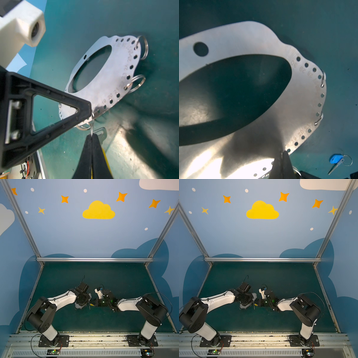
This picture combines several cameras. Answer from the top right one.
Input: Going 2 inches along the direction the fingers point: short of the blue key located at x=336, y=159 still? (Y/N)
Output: Y
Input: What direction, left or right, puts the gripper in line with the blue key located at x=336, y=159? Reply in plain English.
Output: Relative to my fingers, the blue key located at x=336, y=159 is on my right.
